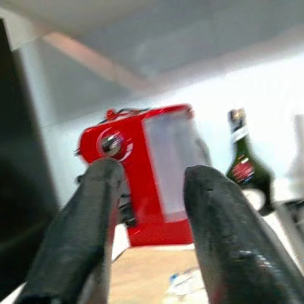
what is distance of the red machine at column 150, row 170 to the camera 512mm
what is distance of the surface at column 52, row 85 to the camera 813mm
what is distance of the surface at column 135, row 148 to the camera 512mm
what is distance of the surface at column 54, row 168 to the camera 858mm
